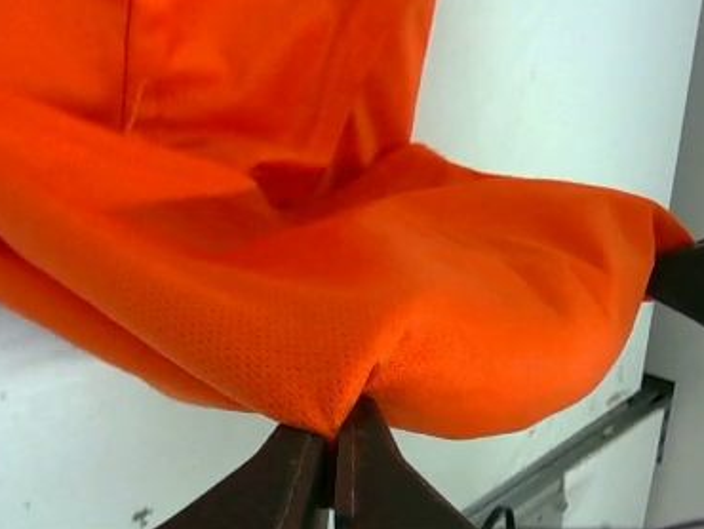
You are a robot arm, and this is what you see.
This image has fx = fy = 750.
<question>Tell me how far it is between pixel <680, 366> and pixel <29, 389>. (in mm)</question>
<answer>About 674 millimetres</answer>
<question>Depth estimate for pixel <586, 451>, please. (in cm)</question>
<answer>About 64.3 centimetres</answer>
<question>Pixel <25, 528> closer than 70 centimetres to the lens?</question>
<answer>Yes</answer>
